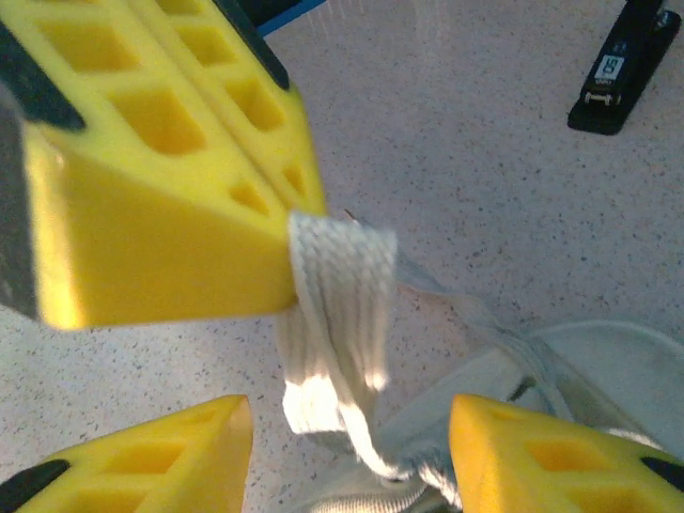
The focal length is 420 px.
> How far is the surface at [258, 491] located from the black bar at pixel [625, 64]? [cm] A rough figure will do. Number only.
36
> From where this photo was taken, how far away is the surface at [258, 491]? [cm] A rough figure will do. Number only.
23
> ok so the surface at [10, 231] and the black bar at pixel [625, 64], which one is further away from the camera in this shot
black bar at pixel [625, 64]
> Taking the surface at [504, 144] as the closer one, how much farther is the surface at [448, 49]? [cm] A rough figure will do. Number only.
10
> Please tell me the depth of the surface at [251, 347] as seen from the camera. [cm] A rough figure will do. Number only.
28
